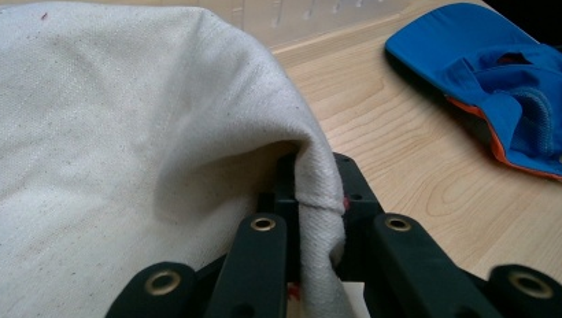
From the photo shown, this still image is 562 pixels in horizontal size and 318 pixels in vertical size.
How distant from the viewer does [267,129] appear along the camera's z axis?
0.092 m

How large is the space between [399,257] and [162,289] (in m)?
0.049

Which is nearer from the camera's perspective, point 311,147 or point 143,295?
point 143,295

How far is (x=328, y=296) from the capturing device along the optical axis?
0.246 feet

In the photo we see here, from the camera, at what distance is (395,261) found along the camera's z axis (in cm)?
6.2

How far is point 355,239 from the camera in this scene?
84 mm

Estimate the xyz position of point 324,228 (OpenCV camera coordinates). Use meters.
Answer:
(0.012, 0.019, 0.080)

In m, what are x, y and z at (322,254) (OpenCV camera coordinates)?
(0.011, 0.025, 0.078)

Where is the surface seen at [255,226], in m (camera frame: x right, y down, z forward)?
(-0.006, 0.017, 0.074)

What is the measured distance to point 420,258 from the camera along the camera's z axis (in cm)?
6.2

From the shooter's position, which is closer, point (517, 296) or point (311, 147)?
point (517, 296)

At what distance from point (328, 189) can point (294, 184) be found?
0.53 inches

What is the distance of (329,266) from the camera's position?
0.078 metres

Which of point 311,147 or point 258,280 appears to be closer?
point 258,280

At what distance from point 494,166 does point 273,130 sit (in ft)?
0.827

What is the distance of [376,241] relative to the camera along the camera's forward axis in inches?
2.82

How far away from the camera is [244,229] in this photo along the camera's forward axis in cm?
7.3

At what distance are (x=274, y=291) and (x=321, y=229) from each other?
0.028 m

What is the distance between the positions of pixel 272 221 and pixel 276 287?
2.2 centimetres

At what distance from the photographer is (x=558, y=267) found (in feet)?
0.701
